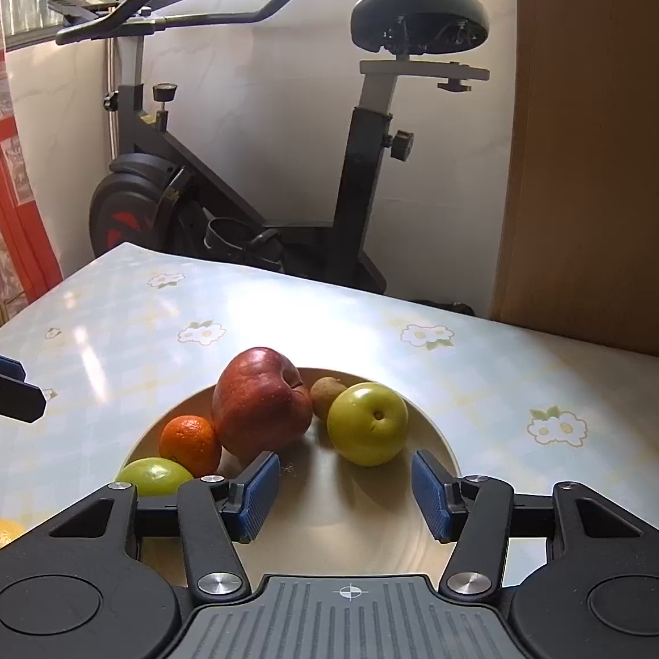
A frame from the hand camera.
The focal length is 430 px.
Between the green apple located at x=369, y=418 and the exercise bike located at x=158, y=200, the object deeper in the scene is the exercise bike.
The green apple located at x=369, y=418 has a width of 4.5 centimeters.
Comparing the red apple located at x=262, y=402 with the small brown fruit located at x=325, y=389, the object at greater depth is the small brown fruit.
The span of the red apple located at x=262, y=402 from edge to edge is 5.9 centimeters.
